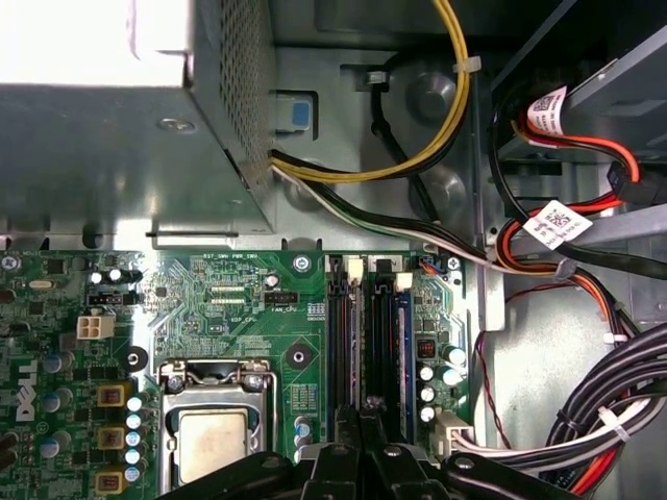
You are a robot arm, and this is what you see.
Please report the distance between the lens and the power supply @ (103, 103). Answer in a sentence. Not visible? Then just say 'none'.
The image puts the power supply @ (103, 103) at a depth of 0.059 m.

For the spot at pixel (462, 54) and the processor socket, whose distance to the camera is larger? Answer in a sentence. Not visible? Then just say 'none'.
Of the spot at pixel (462, 54) and the processor socket, the more remote from the camera is the processor socket.

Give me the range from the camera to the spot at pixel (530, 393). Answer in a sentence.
The depth of the spot at pixel (530, 393) is 0.213 m.

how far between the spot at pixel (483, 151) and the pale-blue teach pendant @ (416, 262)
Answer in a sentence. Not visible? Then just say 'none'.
none

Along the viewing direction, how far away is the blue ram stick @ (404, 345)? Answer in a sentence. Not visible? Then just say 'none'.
The blue ram stick @ (404, 345) lies at roughly 0.179 m from the camera.

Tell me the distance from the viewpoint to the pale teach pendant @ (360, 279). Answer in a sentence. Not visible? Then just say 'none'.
none

